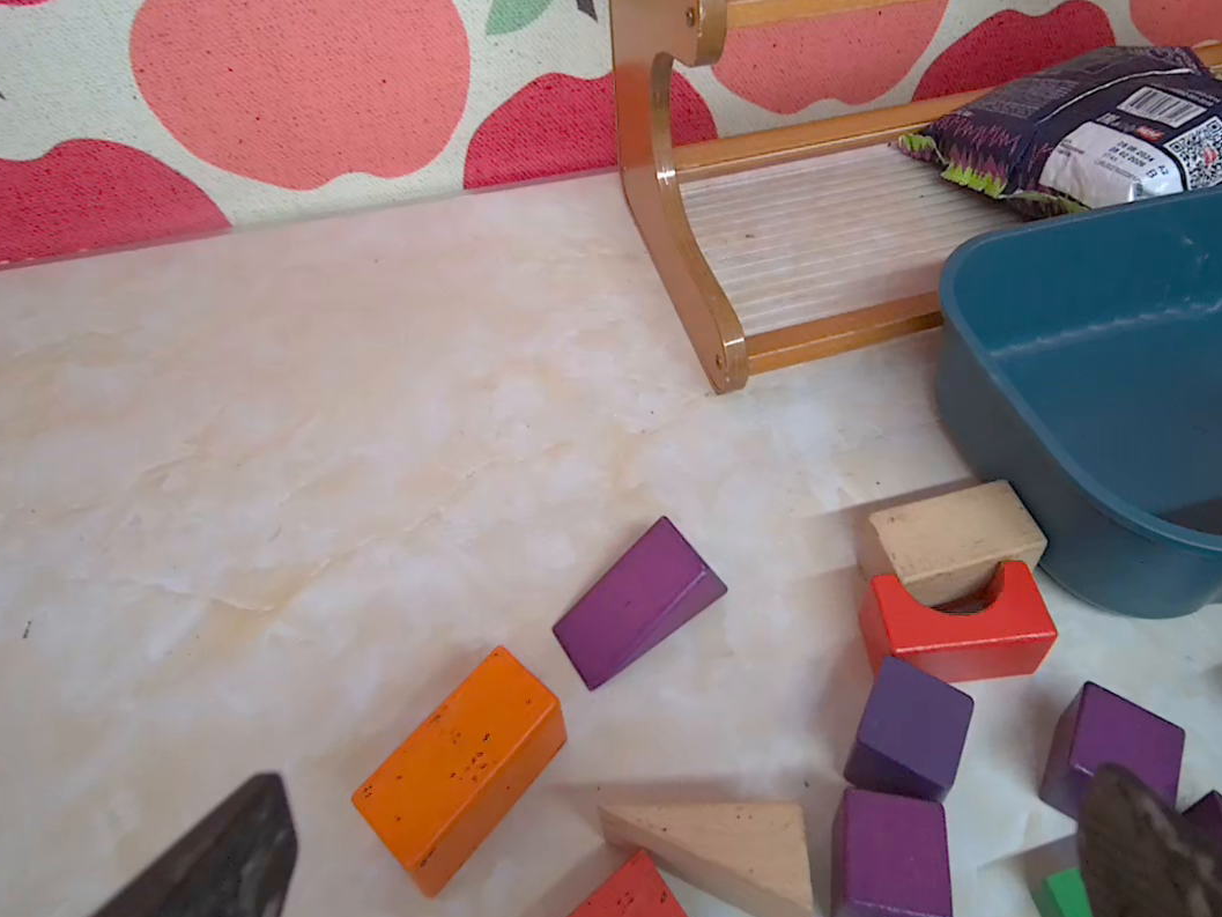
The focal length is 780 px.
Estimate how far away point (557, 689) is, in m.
0.281
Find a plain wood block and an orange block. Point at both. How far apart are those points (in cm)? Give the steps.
Plain wood block: at (732, 849), depth ≈ 21.8 cm
Orange block: at (447, 786), depth ≈ 23.0 cm
Difference across the image ≈ 8.4 cm
Depth difference = 23.0 − 21.8 = 1.2 cm
Total distance = √(difference across the image² + depth difference²) = √(8.4² + 1.2²) = 8.5 cm
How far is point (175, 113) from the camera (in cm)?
46.4
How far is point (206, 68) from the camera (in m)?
0.455
